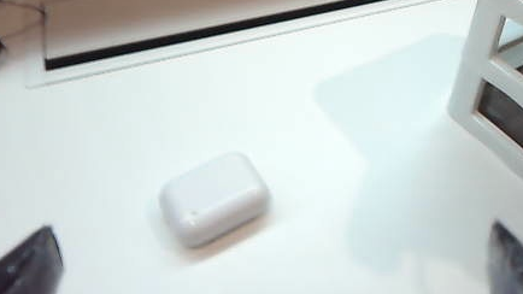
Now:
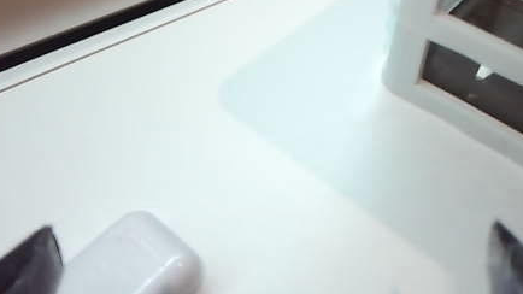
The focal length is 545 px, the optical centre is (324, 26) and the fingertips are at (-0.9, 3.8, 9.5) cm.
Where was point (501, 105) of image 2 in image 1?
out of view
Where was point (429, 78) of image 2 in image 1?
[482, 111]
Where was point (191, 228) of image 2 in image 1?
[270, 175]
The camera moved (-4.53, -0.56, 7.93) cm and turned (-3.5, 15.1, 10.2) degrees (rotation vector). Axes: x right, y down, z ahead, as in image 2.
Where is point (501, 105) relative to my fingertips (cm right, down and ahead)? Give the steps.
In image 1: out of view, so can't triangulate
Depth by eye ≈ 28.2 cm
Right of the camera = (x − centre x) × depth ÷ focal length = (501 − 324) × 28.2 ÷ 545 = 9.2 cm
Down from the camera = (y − centre y) × depth ÷ focal length = (105 − 26) × 28.2 ÷ 545 = 4.1 cm
From the fingertips = (right, down, depth) − fingertips = (9.2, 4.1, 28.2) − (-0.9, 3.8, 9.5) = (10.1, 0.3, 18.7) cm
Between the fingers? no
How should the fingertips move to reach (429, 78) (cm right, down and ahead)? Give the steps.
In image 1: (482, 111)
Lens distortion: small
Without the rotation = (482, 111) rotated by (3.5, -15.1, -10.2) degrees = (343, 59)
Shift in x = 343 − 429 = -86 px
Pixels from centre = 343 − 324 = 19 px
Depth = (focal length × move right − pixels from centre × move ahead) ÷ shift = (545 × (-4.53) − 19 × 7.93) ÷ (-86) = (-2468.85 − 150.67) ÷ (-86) = -2619.52 ÷ (-86) = 30.5 cm
Right of the camera = (x − centre x) × depth ÷ focal length = (429 − 324) × 30.5 ÷ 545 = 5.9 cm
Down from the camera = (y − centre y) × depth ÷ focal length = (78 − 26) × 30.5 ÷ 545 = 2.9 cm
From the fingertips = (right, down, depth) − fingertips = (5.9, 2.9, 30.5) − (-0.9, 3.8, 9.5) = (6.8, -0.9, 21.0) cm
Between the fingers? no
